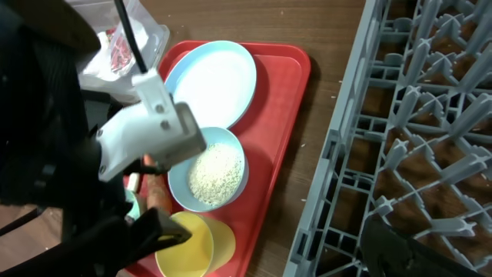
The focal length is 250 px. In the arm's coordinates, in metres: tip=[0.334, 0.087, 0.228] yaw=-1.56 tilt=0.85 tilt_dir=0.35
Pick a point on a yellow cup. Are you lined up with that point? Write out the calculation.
Yellow cup: at (192, 250)
Going straight down, the gripper lands at: (301, 231)
Error right in the image ≈ -0.156 m
Error up in the image ≈ -0.024 m
Image right, in the arm's axes = (cos(yaw), sin(yaw)) = (cos(-1.56), sin(-1.56)) = (0.011, -1.000)
Image up, in the arm's axes = (-sin(yaw), cos(yaw)) = (1.000, 0.011)
Move = error right × image right + error up × image up = -0.156 × (0.011, -1.000) + (-0.024) × (1.000, 0.011) = (-0.026, 0.156) m
New position = tip + move = (0.334, 0.087) + (-0.026, 0.156) = (0.308, 0.243) m
Length of the move = √((-0.026)² + 0.156²) = 0.158 m
Lined up (within 0.02 m)? 0.158 ≥ 0.02, so no
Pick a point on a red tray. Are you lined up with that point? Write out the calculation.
Red tray: at (292, 77)
Going straight down, the gripper lands at: (301, 231)
Error right in the image ≈ -0.013 m
Error up in the image ≈ 0.221 m
Image right, in the arm's axes = (cos(yaw), sin(yaw)) = (cos(-1.56), sin(-1.56)) = (0.011, -1.000)
Image up, in the arm's axes = (-sin(yaw), cos(yaw)) = (1.000, 0.011)
Move = error right × image right + error up × image up = -0.013 × (0.011, -1.000) + 0.221 × (1.000, 0.011) = (0.221, 0.015) m
New position = tip + move = (0.334, 0.087) + (0.221, 0.015) = (0.555, 0.102) m
Length of the move = √(0.221² + 0.015²) = 0.222 m
Lined up (within 0.02 m)? 0.222 ≥ 0.02, so no
